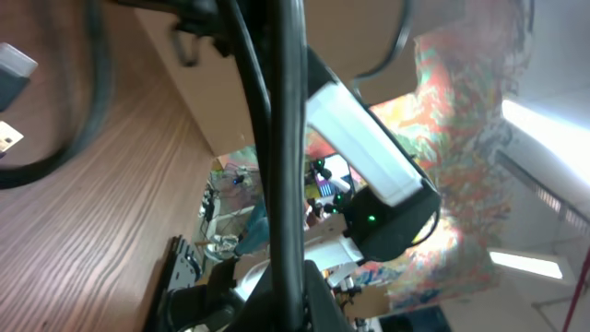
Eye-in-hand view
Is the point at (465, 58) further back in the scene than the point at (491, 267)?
No.
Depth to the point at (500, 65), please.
2.17 metres.
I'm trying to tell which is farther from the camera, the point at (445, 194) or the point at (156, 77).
The point at (445, 194).
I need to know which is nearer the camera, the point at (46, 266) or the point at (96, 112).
The point at (46, 266).
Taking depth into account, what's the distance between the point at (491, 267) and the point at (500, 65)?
2.42 metres.
